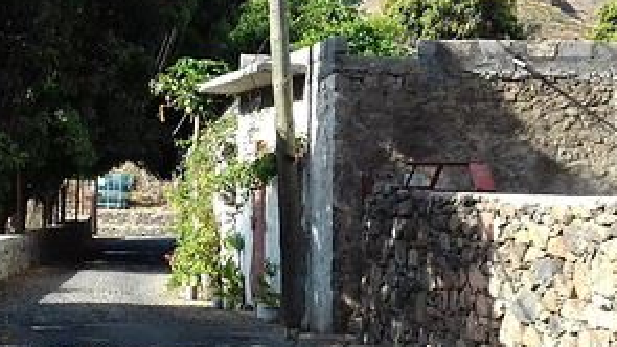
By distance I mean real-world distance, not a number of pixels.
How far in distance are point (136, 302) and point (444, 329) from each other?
8.74 m

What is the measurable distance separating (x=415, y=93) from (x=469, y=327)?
3.57m

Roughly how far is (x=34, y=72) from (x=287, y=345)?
13.6 ft

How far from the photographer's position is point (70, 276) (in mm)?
27391

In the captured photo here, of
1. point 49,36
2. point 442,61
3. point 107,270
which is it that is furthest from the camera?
point 107,270

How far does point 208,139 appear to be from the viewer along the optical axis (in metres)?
20.7

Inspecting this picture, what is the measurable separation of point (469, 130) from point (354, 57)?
156cm

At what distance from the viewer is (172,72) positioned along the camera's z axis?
2315 cm

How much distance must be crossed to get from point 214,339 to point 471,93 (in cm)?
410

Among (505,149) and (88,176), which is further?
(88,176)

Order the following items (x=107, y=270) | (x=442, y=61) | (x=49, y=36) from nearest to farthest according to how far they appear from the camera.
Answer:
1. (x=49, y=36)
2. (x=442, y=61)
3. (x=107, y=270)

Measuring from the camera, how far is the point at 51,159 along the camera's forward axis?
99.0ft

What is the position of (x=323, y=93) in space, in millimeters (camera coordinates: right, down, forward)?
(166, -924, 14872)

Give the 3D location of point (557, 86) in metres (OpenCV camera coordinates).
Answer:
(2.84, -0.99, 14.93)

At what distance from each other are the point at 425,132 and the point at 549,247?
4345mm

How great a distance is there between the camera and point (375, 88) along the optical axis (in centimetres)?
1477

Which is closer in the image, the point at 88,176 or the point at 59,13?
the point at 59,13

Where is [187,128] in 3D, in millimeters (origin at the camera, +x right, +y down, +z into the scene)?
(-3020, -1118, 32138)

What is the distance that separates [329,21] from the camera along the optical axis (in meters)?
29.3

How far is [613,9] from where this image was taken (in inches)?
2548

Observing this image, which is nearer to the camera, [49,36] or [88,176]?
[49,36]

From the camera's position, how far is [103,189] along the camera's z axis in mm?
58315

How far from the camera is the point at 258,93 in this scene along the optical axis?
19763 millimetres
